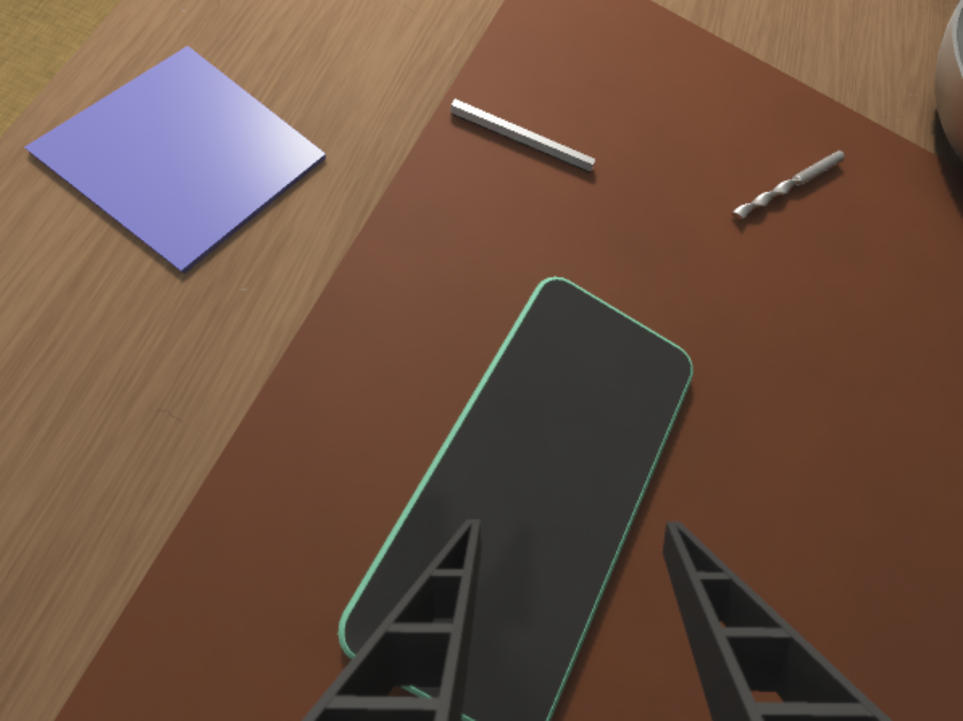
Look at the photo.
(1) Which one's nearer to the gripper jaws — the phone or the driver bit near <521, 136>?
Solution: The phone
(2) Can you tell how far the tile is from the camera?
Solution: About 20.0 cm
(3) Does reaching the drill bit near <789, 184> mean moving the hand left or right?
Solution: Right
(4) Need to align with the tile: what's my horizontal and vertical correction?
Solution: 14.9 cm to the left, 8.2 cm up
(5) Check: the surface at <876, 310> lies to the left of the end effector?
Solution: No
